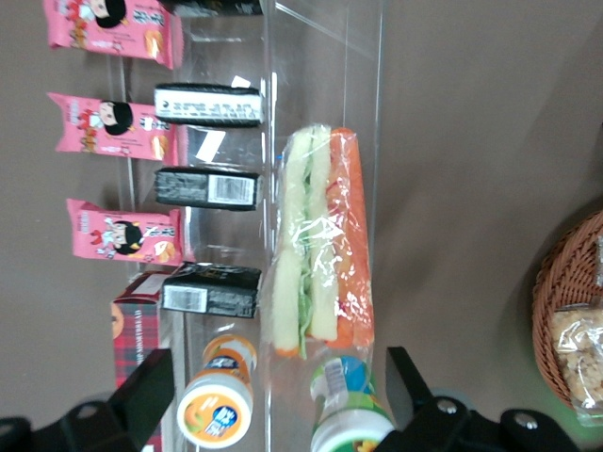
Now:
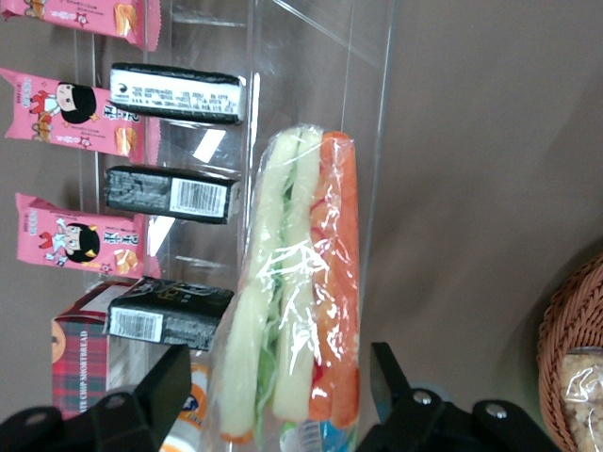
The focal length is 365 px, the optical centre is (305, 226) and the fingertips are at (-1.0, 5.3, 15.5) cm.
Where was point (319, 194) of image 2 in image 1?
[332, 178]
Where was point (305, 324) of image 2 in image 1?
[330, 275]
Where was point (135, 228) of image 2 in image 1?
[171, 222]
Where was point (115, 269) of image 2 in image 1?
[156, 259]
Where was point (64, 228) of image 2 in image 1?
[111, 225]
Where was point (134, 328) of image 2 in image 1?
[184, 301]
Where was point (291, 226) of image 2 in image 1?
[312, 204]
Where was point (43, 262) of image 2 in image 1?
[95, 256]
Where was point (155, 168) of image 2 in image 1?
[192, 167]
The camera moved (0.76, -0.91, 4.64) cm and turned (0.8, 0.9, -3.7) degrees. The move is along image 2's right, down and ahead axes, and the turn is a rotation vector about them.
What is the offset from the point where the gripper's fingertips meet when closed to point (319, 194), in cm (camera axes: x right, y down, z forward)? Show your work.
Match in image 1: (332, 178)
Lens distortion: small
With the camera's turn undone = (332, 178) rotated by (-0.8, -0.9, 3.7) degrees = (329, 185)
Disparity in x = 329 − 319 = 10 px
Pixels from centre = 329 − 305 = 24 px
Depth = (focal length × move right − pixels from centre × move ahead) / disparity = (365 × 0.76 − 24 × 4.64) / 10 = (277.4 − 111.36) / 10 = 166.04 / 10 = 16.6 cm
Right of the camera = (x − centre x) × depth / focal length = (319 − 305) × 16.6 / 365 = 0.6 cm
Down from the camera = (y − centre y) × depth / focal length = (194 − 226) × 16.6 / 365 = -1.5 cm
From the fingertips = (right, down, depth) − fingertips = (0.6, -1.5, 16.6) − (-1.0, 5.3, 15.5) = (1.6, -6.8, 1.1) cm
Is that point where the fingertips would close? no
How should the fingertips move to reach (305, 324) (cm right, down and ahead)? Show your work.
Match in image 1: (330, 275)
Lens distortion: small
With the camera's turn undone = (330, 275) rotated by (-0.8, -0.9, 3.7) degrees = (321, 281)
Disparity in y = 281 − 324 = -43 px
Pixels from centre = 281 − 226 = 55 px
Depth = (focal length × move down − pixels from centre × move ahead) / disparity = (365 × (-0.91) − 55 × 4.64) / (-43) = (-332.15 − 255.2) / (-43) = -587.35 / (-43) = 13.7 cm
Right of the camera = (x − centre x) × depth / focal length = (305 − 305) × 13.7 / 365 = 0.0 cm
Down from the camera = (y − centre y) × depth / focal length = (324 − 226) × 13.7 / 365 = 3.7 cm
From the fingertips = (right, down, depth) − fingertips = (0.0, 3.7, 13.7) − (-1.0, 5.3, 15.5) = (1.0, -1.6, -1.8) cm
Is that point where the fingertips would close? no
